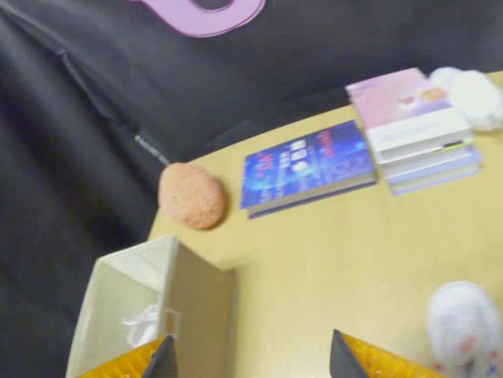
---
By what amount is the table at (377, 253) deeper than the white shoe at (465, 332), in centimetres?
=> Approximately 16.4 centimetres
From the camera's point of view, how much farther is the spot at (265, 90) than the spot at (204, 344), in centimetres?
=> Approximately 44.7 centimetres
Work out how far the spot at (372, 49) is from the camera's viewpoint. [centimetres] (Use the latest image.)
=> Approximately 66.2 centimetres
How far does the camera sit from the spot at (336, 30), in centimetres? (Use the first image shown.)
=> Approximately 63.8 centimetres
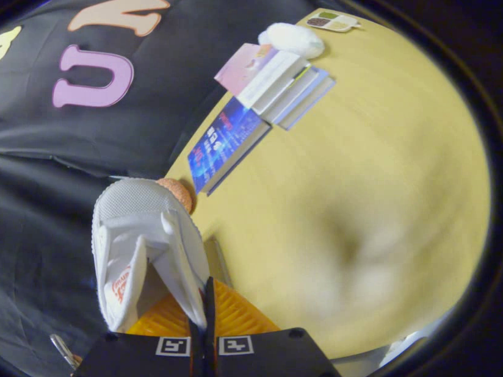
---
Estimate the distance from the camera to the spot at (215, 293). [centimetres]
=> Approximately 11.1 centimetres
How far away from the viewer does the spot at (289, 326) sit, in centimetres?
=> Approximately 26.9 centimetres
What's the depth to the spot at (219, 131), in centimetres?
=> Approximately 49.6 centimetres
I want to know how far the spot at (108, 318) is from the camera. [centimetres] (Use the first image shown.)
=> Approximately 42.0 centimetres
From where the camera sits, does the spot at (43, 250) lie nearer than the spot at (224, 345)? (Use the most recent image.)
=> No
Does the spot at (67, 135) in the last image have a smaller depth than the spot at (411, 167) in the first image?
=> No
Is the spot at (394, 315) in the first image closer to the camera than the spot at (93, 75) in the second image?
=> Yes
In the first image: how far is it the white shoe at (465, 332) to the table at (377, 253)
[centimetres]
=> Approximately 18.6 centimetres
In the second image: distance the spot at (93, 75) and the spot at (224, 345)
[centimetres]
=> Approximately 82.9 centimetres
